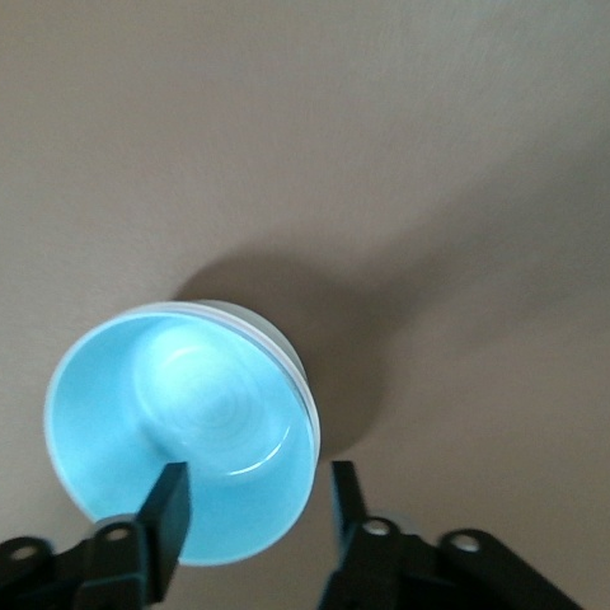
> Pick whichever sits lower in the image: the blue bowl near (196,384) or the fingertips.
the fingertips
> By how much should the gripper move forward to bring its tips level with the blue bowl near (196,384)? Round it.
3 inches
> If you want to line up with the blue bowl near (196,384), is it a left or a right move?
left
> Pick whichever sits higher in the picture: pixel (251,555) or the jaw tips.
the jaw tips
